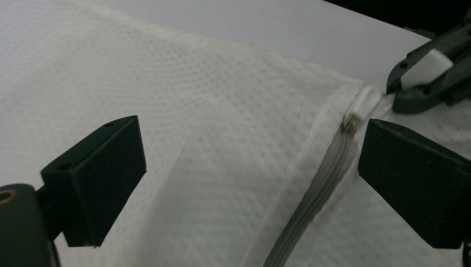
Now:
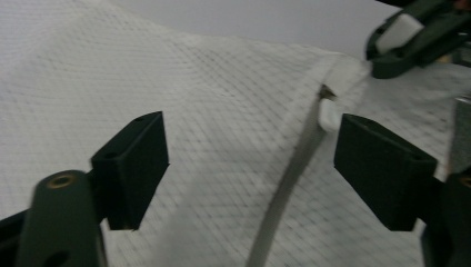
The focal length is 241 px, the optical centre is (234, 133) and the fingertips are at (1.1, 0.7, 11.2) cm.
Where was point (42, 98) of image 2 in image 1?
[48, 110]
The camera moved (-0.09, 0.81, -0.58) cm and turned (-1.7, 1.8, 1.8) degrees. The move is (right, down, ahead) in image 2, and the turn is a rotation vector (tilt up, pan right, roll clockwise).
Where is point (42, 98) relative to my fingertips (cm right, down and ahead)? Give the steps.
Match in image 1: (48, 110)
Lens distortion: small
With the camera's turn undone = (48, 110) rotated by (1.7, -1.8, -1.8) degrees = (34, 108)
Shift in y = 108 - 98 = 10 px
Pixels from centre = 108 - 133 = -25 px
Depth = (focal length × move down - pixels from centre × move ahead) / shift = (241 × 0.81 - (-25) × (-0.58)) / 10 = (195.21 - 14.5) / 10 = 180.71 / 10 = 18.1 cm
Right of the camera ≈ -14.6 cm
Down from the camera ≈ -2.6 cm
From the fingertips = (right, down, depth) - fingertips = (-14.6, -2.6, 18.1) - (1.1, 0.7, 11.2) = (-15.7, -3.3, 6.9) cm
Would closing now pinch that exact spot? no
